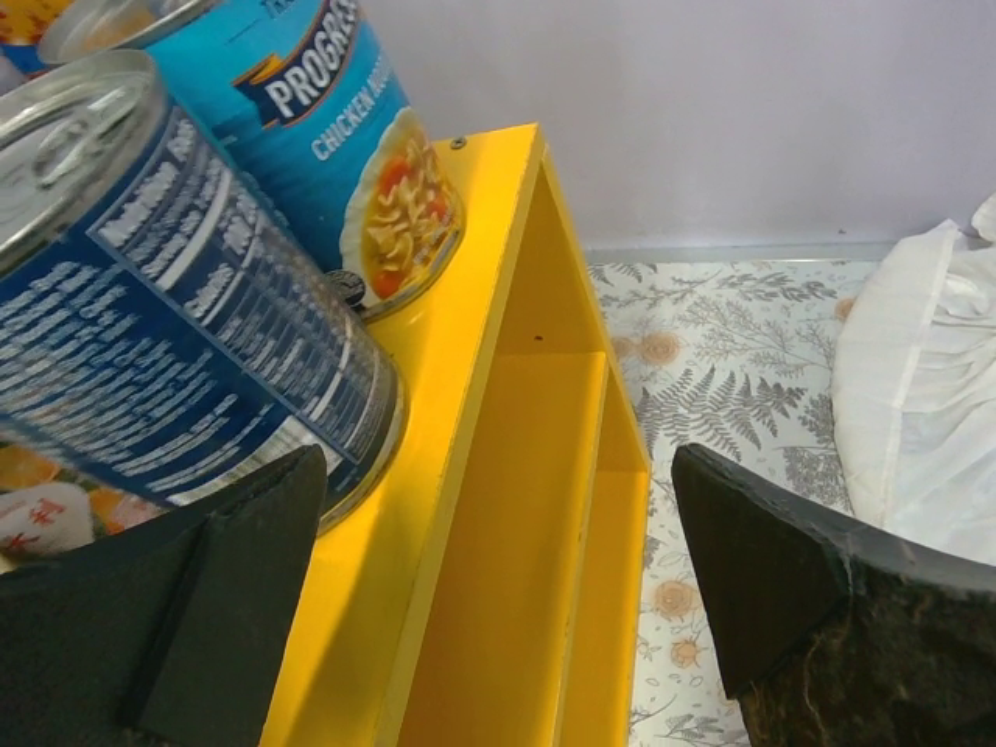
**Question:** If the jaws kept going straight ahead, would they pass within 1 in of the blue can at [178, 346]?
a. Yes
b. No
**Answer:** b

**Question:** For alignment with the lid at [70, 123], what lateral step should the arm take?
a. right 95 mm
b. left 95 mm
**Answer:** b

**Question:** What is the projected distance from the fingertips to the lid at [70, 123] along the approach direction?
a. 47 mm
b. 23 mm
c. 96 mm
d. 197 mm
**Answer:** a

